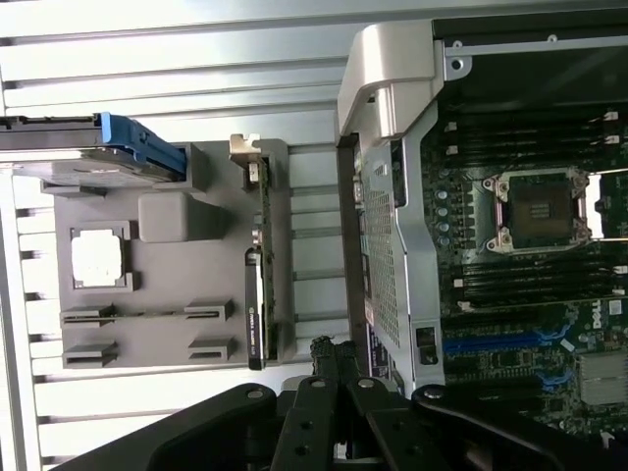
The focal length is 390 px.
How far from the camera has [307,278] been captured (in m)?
0.37

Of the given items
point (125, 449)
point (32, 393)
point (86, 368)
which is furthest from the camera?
point (32, 393)

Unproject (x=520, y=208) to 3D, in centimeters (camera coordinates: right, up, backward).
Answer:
(18.8, 2.9, -34.9)

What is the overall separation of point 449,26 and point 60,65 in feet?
1.17

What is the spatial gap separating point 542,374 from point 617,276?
4.39 inches

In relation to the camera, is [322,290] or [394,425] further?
[322,290]

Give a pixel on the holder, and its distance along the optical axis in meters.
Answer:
[167,220], 0.220 meters

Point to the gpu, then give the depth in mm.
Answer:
(258,293), 287 mm

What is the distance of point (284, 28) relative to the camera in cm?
36.2

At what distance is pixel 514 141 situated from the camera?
0.35 metres

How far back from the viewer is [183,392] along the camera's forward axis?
371mm

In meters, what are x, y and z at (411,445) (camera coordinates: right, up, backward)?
(0.020, -0.042, -0.078)

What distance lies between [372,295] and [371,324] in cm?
3.1

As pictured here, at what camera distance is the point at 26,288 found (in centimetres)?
36.7

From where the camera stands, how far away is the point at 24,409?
1.215 ft

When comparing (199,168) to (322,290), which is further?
(322,290)

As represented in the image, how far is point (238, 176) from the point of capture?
36.1cm

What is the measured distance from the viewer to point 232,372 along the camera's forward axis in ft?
1.22

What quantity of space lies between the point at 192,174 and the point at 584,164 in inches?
13.76
